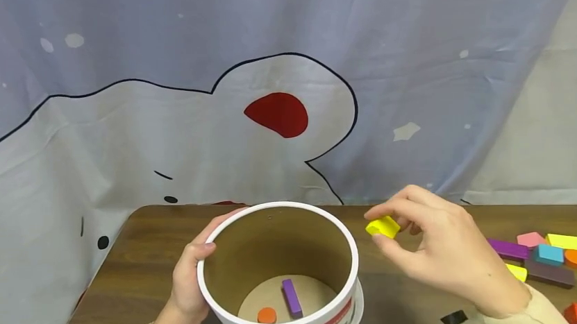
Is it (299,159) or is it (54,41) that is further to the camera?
(299,159)

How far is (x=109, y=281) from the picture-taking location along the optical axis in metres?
0.582

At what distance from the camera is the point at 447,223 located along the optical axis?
0.328 metres

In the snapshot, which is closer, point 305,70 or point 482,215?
point 305,70

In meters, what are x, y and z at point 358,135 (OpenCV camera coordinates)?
(0.110, -0.047, 0.563)

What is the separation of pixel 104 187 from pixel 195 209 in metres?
0.201

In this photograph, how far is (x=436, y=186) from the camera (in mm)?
652

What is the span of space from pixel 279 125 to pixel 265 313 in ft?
1.075

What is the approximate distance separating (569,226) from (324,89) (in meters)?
0.495

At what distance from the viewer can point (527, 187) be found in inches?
25.57

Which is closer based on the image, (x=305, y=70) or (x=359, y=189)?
(x=305, y=70)

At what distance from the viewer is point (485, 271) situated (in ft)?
1.031

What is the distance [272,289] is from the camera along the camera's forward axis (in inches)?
21.12

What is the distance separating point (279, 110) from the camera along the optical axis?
54.6 centimetres

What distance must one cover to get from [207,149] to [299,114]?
191 mm

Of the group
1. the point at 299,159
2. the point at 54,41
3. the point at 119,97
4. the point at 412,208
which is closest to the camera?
the point at 412,208

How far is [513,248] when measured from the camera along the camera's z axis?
1.913ft

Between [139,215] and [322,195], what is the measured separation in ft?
1.357

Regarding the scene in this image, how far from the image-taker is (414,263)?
33.4 cm

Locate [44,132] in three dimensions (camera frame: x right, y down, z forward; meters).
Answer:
(-0.383, -0.052, 0.508)

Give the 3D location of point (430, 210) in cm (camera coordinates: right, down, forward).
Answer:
(13.7, 5.3, 34.1)

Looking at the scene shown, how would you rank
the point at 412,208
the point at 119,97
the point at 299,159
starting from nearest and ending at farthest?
1. the point at 412,208
2. the point at 119,97
3. the point at 299,159

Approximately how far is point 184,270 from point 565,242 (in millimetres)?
592
